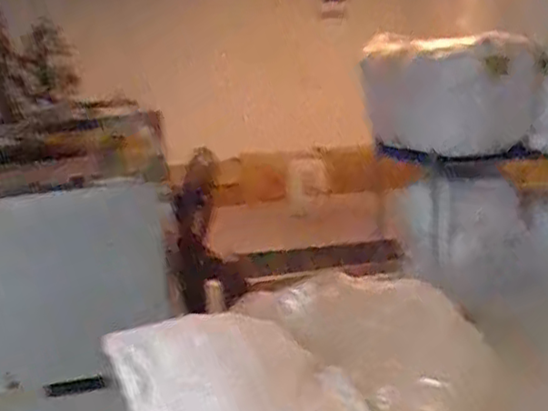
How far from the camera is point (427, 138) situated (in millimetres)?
1779

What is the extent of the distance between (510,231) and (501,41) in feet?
1.613

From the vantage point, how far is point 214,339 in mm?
895

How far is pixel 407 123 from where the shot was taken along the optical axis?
176.9cm

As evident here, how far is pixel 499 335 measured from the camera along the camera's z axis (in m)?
1.797

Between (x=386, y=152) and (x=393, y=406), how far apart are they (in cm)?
114.3

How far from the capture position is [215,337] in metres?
0.897

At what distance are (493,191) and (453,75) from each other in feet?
1.014

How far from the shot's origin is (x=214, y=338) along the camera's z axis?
89.6cm

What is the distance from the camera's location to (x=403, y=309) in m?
0.967

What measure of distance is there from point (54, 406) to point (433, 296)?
830 mm

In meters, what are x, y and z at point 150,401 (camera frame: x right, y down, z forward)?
(-0.152, 0.241, 0.813)

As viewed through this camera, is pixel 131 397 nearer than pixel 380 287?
Yes

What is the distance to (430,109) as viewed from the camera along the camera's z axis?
167.8cm

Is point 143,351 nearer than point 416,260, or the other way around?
point 143,351

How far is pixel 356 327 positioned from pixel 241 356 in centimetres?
20.7

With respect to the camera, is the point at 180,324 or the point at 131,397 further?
the point at 180,324

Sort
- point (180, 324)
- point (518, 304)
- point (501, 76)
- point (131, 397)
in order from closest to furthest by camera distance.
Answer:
point (131, 397), point (180, 324), point (501, 76), point (518, 304)

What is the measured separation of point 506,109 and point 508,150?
102 millimetres

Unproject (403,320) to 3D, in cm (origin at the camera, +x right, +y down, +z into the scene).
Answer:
(18.8, 16.7, 96.7)

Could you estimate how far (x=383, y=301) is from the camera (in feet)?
3.216

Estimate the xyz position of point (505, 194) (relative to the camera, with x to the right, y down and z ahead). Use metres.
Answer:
(0.588, -0.029, 1.697)

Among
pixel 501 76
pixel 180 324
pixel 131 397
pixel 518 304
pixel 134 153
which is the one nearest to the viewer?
pixel 131 397
